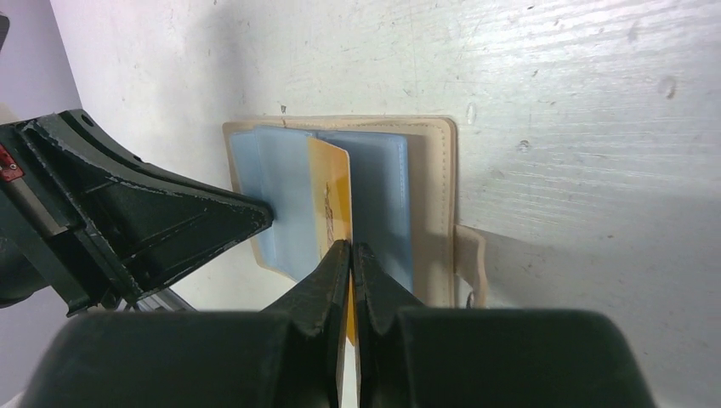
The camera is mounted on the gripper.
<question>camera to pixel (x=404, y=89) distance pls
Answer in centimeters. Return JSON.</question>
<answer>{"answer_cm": 14.6}</answer>
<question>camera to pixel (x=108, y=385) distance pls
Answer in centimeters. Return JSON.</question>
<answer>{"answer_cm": 2.9}</answer>
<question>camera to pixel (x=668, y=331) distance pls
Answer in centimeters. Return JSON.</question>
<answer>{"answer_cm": 10.4}</answer>
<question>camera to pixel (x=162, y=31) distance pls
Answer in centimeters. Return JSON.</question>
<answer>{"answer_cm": 28.9}</answer>
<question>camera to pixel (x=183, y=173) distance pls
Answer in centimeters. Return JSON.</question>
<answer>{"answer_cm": 34.0}</answer>
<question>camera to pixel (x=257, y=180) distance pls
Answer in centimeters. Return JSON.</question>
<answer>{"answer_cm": 23.3}</answer>
